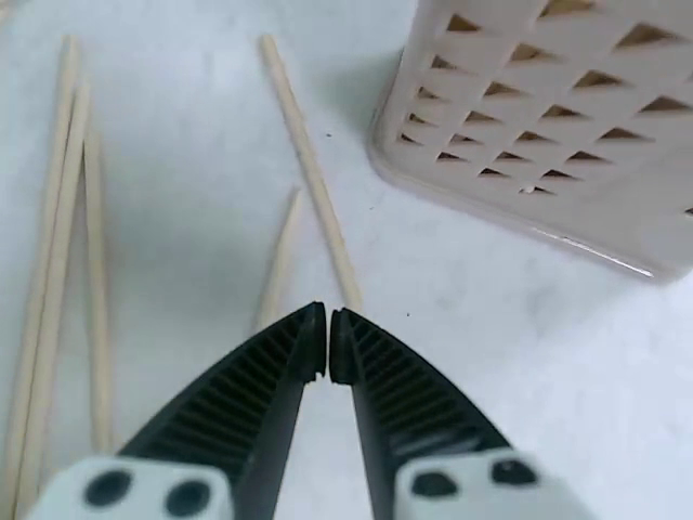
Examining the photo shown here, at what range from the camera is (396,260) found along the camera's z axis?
0.204 m

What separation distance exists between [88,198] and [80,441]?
0.302ft

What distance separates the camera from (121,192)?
19.8 cm

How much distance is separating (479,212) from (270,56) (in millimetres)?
117

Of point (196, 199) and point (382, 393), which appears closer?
point (382, 393)

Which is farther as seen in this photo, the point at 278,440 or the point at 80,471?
the point at 278,440

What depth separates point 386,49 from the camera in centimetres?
22.8

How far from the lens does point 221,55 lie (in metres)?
0.219

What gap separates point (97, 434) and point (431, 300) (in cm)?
13.4

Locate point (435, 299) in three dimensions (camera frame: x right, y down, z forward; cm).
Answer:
(3.3, 1.6, 20.2)

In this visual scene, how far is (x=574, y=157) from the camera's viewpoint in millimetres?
154

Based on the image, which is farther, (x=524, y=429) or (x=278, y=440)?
(x=524, y=429)

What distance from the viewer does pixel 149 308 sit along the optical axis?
0.189m

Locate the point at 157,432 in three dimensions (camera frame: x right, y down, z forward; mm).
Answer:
(-36, 31, 88)

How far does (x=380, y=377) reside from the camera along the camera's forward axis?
0.343 ft

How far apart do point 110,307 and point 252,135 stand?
9.0cm

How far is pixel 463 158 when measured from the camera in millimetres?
176
